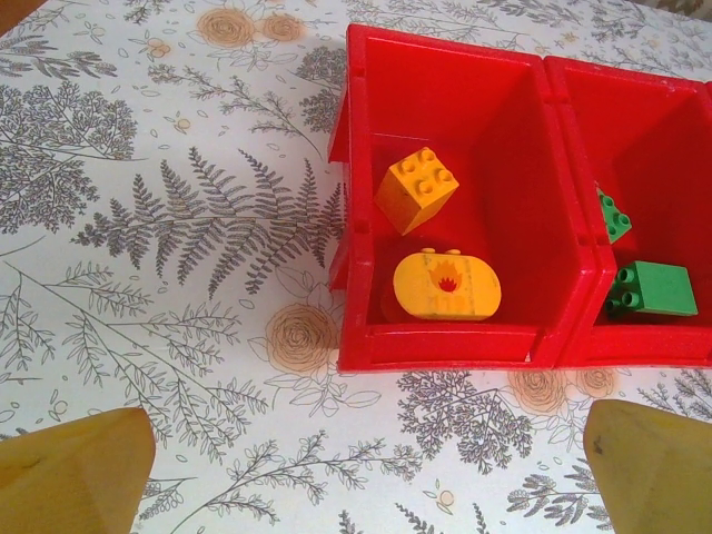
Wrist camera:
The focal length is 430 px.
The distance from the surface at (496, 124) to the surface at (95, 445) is 11 inches.
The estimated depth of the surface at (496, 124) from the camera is 11 inches.
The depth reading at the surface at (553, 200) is 9 inches.
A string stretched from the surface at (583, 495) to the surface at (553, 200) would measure 7 inches.
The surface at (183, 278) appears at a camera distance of 10 inches.
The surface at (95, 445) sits 3 inches from the camera.
